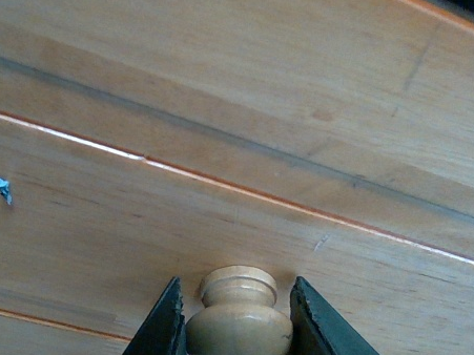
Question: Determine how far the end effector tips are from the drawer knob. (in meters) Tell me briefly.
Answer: roughly 0.016m

